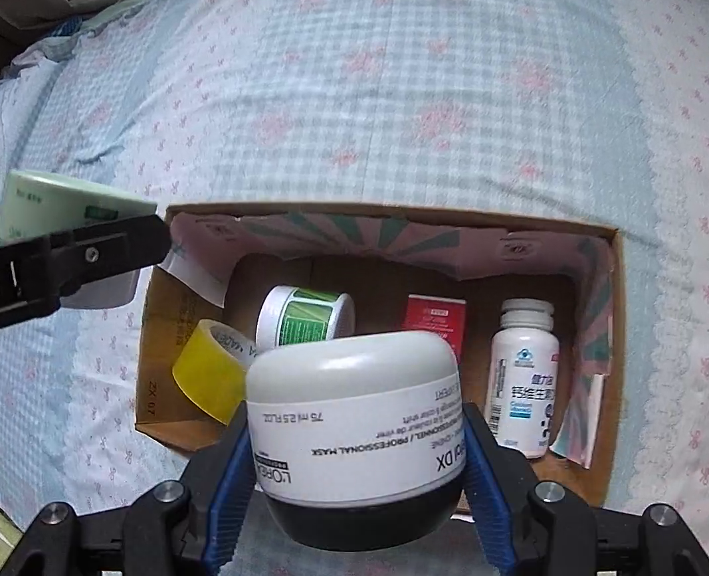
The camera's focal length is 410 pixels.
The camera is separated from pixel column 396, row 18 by 34.9 cm.
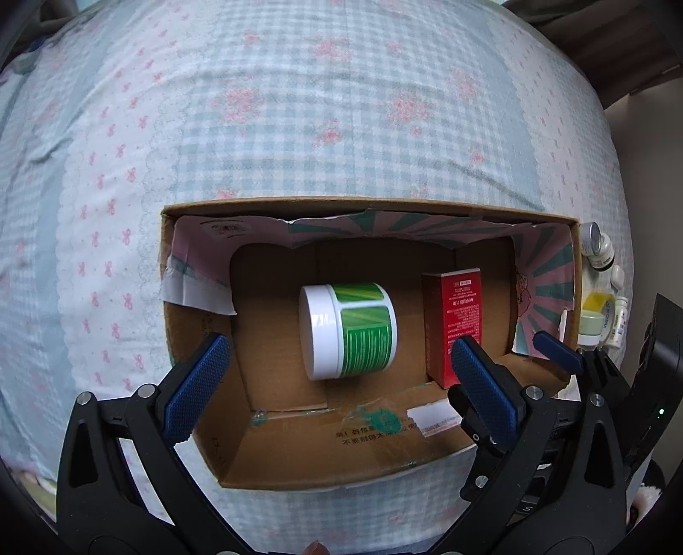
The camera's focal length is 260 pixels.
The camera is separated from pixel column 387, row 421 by 17.4 cm.
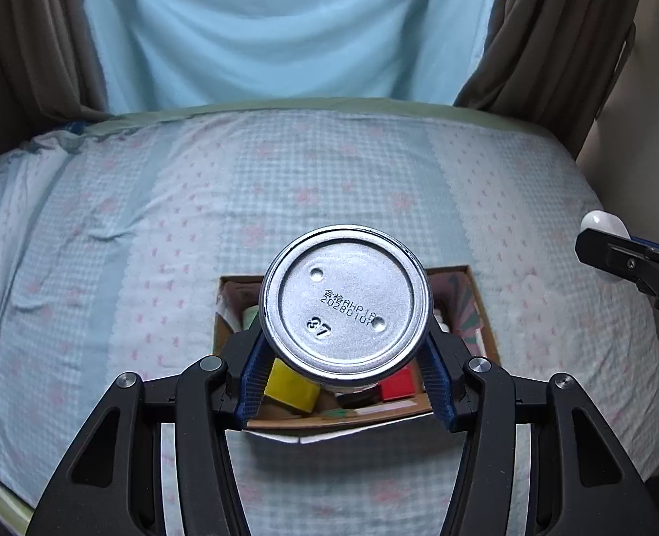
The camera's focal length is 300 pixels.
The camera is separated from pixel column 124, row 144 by 59.0 cm.
